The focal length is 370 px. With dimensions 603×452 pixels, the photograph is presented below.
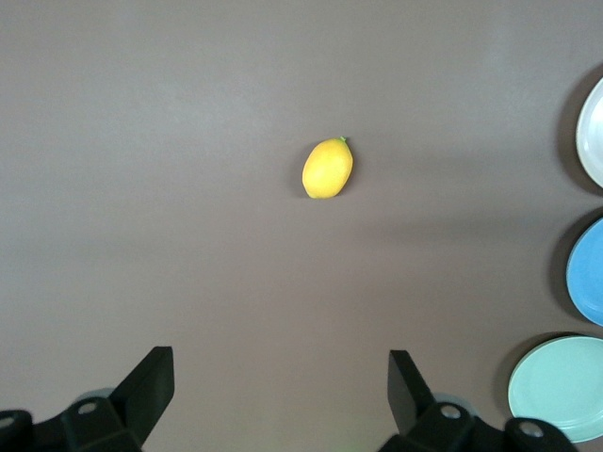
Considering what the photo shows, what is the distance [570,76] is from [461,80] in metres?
0.15

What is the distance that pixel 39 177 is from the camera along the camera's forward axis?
22.72 inches

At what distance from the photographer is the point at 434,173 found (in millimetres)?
537

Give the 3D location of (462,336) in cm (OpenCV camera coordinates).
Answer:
(25.7, 17.4, 59.3)

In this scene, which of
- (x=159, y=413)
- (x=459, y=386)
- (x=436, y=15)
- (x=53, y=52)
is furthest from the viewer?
(x=459, y=386)

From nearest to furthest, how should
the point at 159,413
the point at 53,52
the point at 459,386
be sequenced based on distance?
the point at 159,413, the point at 53,52, the point at 459,386

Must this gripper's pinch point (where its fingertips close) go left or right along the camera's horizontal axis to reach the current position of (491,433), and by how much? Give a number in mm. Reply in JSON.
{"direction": "right", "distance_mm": 64}

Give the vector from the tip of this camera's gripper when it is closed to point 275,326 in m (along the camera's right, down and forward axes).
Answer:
(-0.038, 0.099, 0.446)

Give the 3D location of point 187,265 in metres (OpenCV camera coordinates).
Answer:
(-0.192, 0.057, 0.595)

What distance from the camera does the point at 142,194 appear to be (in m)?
0.57

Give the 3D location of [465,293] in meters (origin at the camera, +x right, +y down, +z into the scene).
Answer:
(0.256, 0.100, 0.576)

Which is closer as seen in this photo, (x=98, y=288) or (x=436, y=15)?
(x=436, y=15)

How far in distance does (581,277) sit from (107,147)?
750 millimetres

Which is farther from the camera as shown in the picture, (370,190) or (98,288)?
(98,288)

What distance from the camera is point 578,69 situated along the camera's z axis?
492 millimetres

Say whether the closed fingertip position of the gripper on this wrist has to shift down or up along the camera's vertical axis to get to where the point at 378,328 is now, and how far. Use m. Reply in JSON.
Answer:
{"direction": "down", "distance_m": 0.099}

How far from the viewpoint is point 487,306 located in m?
0.58

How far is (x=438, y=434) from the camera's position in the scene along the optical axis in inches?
3.78

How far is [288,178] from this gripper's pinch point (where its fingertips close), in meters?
0.41

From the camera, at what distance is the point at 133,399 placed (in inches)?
4.59

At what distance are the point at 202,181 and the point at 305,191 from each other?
0.527 ft

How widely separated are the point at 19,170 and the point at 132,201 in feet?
0.62

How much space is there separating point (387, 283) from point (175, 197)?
36.1 cm

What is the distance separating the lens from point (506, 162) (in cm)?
52.6

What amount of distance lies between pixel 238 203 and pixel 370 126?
229mm

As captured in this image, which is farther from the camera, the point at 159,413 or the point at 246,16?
the point at 246,16

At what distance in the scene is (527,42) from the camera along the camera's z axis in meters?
0.49
